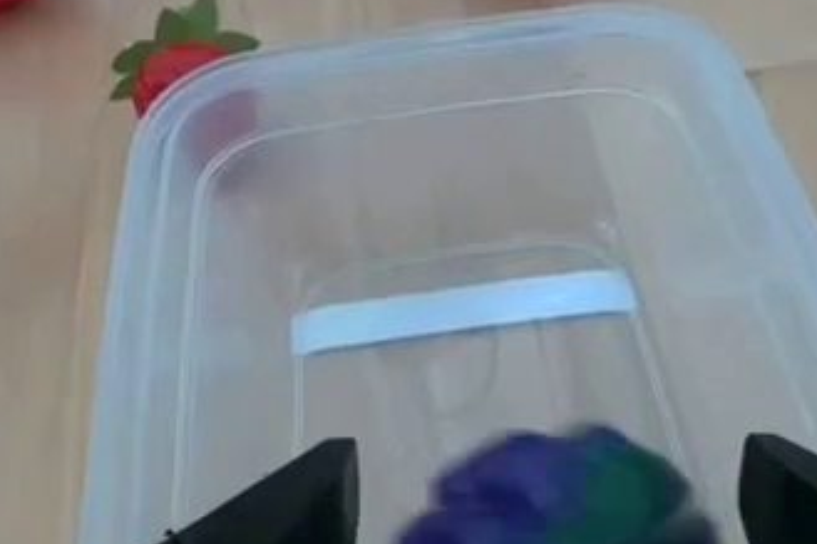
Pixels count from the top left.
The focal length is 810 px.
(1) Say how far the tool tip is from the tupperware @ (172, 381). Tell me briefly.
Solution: Measured from the fingertips, the tupperware @ (172, 381) is 0.074 meters away.
